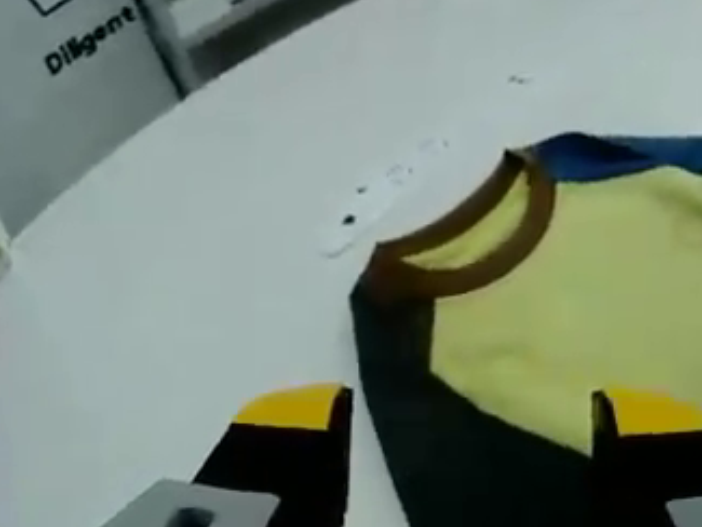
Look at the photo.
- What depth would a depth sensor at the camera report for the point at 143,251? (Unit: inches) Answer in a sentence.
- The point at 143,251 sits 17.8 in from the camera.
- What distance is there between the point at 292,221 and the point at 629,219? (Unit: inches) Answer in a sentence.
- The 3D distance between the point at 292,221 and the point at 629,219 comes to 10.3 in.
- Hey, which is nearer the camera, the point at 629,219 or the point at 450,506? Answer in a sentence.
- Looking at the point at 629,219 and the point at 450,506, the camera sits closer to the point at 450,506.
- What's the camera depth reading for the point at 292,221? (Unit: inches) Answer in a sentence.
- The estimated depth of the point at 292,221 from the camera is 15.1 in.
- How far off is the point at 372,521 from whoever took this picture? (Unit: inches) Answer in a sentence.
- From the look of it, the point at 372,521 is 7.8 in from the camera.
